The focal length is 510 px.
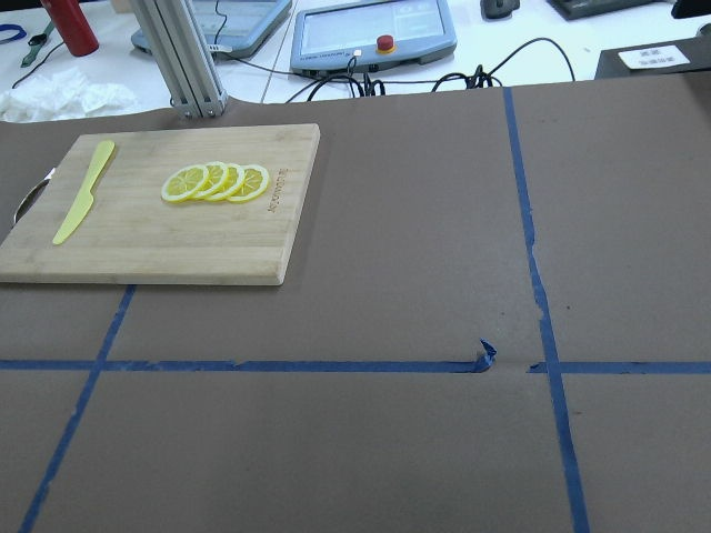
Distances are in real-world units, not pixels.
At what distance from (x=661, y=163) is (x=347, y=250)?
0.341 meters

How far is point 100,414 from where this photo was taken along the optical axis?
434 mm

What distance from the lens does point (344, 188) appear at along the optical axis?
0.577 metres

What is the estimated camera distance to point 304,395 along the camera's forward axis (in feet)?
1.380

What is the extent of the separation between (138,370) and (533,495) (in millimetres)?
340

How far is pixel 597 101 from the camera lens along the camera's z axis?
0.615 m

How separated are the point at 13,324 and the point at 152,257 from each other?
0.152 metres

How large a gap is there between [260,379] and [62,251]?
27.8cm

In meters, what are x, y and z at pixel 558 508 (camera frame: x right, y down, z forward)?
(0.135, 0.163, 0.343)

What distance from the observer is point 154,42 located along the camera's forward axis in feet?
2.011

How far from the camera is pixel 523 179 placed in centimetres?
54.7

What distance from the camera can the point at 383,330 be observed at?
0.451m

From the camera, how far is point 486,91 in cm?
65.6

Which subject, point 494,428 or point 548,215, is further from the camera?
point 548,215

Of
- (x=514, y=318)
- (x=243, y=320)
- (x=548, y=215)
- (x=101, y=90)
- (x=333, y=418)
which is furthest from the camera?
(x=101, y=90)

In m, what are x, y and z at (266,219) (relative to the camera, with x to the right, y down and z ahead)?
(-0.095, -0.047, 0.535)

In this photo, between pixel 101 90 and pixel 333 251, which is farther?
pixel 101 90

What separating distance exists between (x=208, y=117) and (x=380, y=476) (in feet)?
1.701

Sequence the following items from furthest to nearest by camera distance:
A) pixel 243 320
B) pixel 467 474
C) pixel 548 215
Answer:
pixel 548 215
pixel 243 320
pixel 467 474

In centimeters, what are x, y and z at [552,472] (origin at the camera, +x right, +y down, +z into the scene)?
(13.6, 14.5, 35.8)

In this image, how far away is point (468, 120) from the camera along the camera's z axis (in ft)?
2.051

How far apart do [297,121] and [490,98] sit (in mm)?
248

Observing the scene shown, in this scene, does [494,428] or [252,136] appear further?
[252,136]
